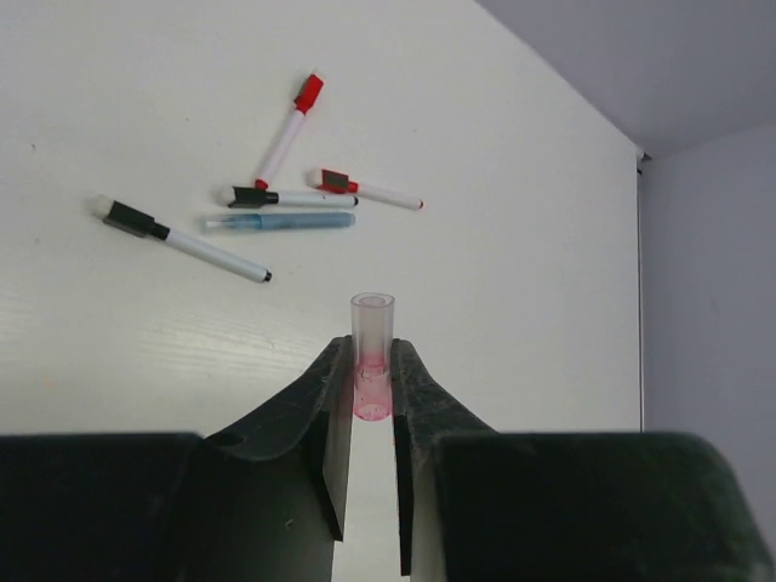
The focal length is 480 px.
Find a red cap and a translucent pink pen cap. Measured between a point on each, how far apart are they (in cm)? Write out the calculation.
Red cap: at (311, 90), depth ≈ 35.6 cm
Translucent pink pen cap: at (370, 309), depth ≈ 14.1 cm
Offset across the image ≈ 16.9 cm
Depth offset = 35.6 - 14.1 = 21.5 cm
Total distance = √(offset across the image² + depth offset²) = √(16.9² + 21.5²) = 27.3 cm
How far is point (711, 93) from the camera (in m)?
0.62
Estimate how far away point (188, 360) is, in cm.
29.1
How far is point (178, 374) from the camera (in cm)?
28.6
